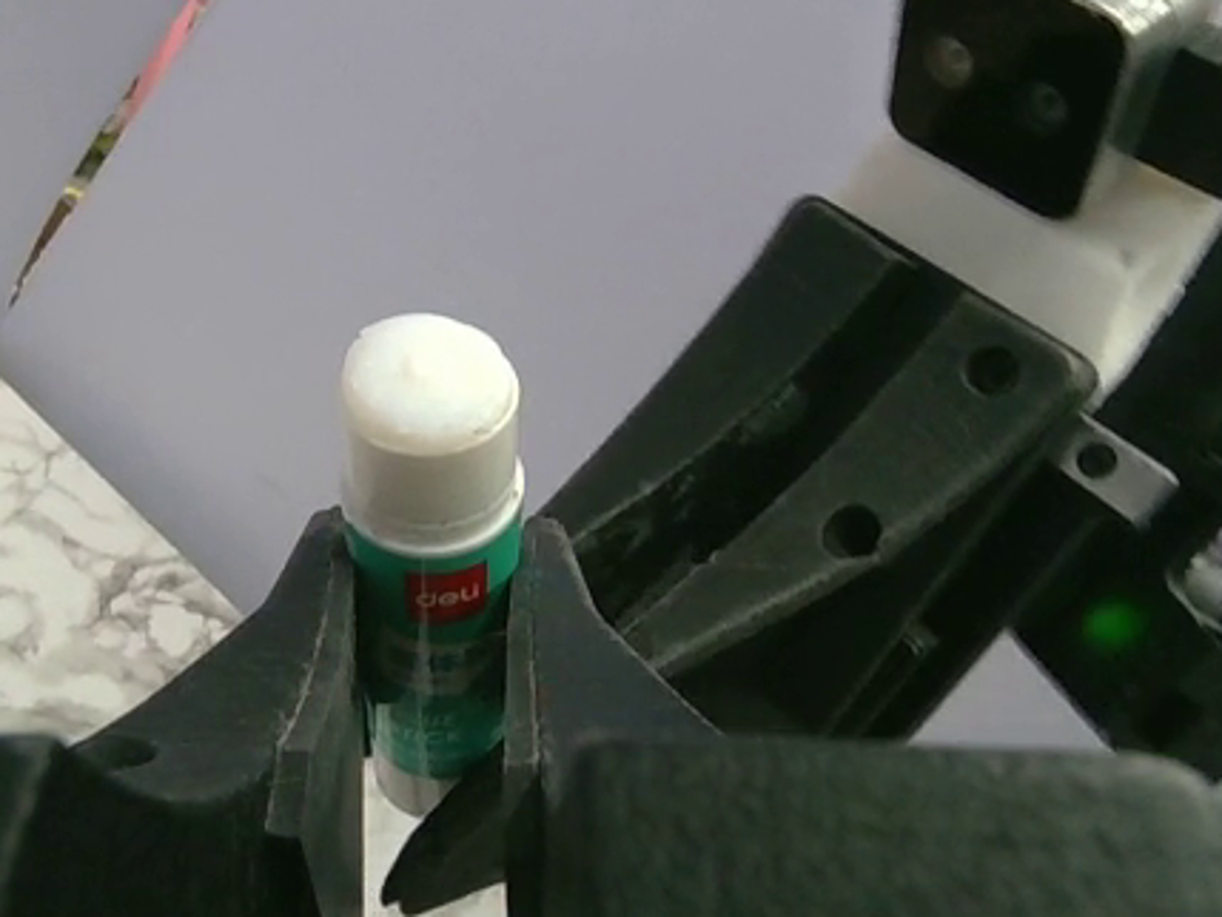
[INFO] width of the glue stick near (428, 494): 1.8 cm.
[INFO] the white cap near (428, 388) length: 2.4 cm.
[INFO] the white cap near (428, 388) depth value: 10.7 cm.
[INFO] line length the glue stick near (428, 494) to the white cap near (428, 388): 1.0 cm.
